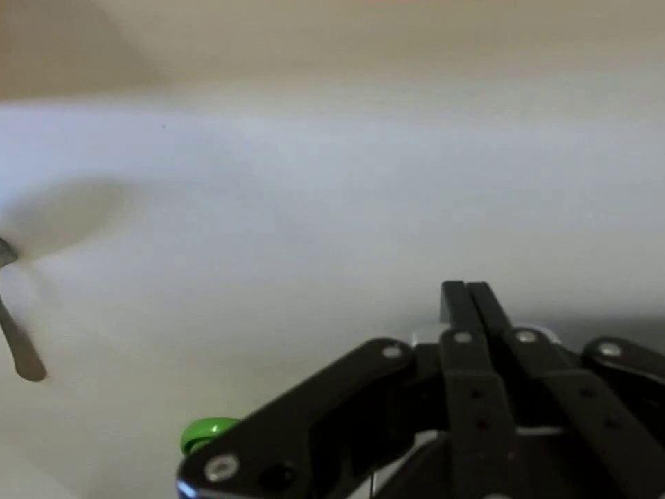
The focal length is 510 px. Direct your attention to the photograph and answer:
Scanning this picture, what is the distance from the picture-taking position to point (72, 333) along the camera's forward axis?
296mm

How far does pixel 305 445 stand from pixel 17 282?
233mm

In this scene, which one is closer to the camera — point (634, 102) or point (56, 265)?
point (634, 102)

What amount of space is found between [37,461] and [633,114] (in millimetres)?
505

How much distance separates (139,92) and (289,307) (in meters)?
0.12

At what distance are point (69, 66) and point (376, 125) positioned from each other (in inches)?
4.03

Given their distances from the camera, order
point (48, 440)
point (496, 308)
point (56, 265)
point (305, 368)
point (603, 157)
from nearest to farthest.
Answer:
point (496, 308), point (603, 157), point (56, 265), point (305, 368), point (48, 440)

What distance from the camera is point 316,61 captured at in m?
0.16

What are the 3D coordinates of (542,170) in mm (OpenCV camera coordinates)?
(74, -28, 173)

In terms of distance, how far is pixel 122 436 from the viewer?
1.273ft

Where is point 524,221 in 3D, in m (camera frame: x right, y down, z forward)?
(0.074, -0.011, 0.190)

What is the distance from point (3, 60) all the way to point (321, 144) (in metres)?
0.11

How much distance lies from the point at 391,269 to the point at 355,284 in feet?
0.07

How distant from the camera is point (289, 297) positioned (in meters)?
0.24

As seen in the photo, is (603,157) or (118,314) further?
(118,314)

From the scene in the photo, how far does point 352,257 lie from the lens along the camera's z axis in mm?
219

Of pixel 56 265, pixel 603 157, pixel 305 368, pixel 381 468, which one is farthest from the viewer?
pixel 305 368

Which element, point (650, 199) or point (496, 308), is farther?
point (650, 199)

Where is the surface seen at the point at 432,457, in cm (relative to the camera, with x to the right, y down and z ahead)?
(1.8, 3.7, 8.8)

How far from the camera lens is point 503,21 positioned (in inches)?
5.56

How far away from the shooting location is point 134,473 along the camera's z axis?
1.439 feet

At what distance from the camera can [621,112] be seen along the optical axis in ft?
0.50

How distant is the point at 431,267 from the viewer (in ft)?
0.71
